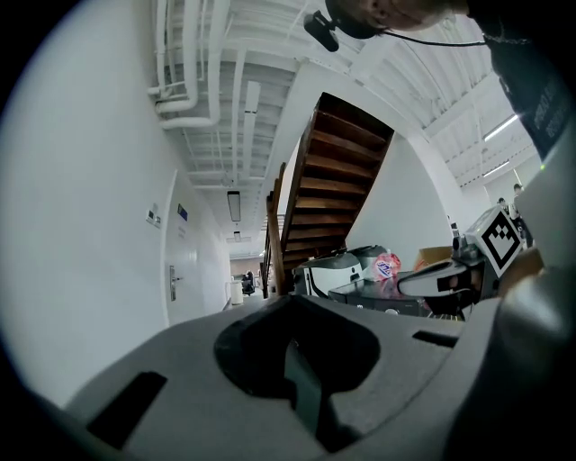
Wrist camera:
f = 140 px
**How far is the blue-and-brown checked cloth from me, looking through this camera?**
not in the image

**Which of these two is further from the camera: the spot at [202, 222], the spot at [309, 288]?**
the spot at [202, 222]

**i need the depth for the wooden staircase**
approximately 6 feet

